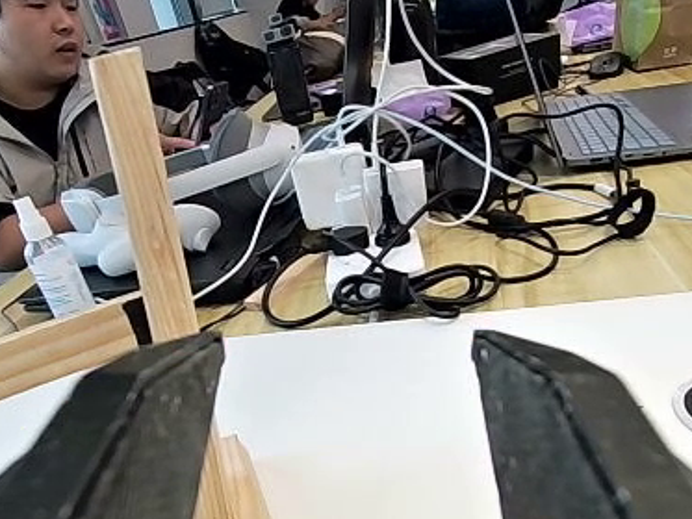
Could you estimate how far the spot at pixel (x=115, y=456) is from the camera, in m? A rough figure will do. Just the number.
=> 0.06
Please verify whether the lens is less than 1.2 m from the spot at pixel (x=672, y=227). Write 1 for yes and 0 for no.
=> 1
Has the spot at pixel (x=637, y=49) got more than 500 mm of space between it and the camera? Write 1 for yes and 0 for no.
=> 1
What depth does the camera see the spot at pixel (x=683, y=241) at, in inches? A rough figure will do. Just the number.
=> 19
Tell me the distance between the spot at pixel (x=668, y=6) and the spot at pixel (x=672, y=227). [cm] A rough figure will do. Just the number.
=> 69
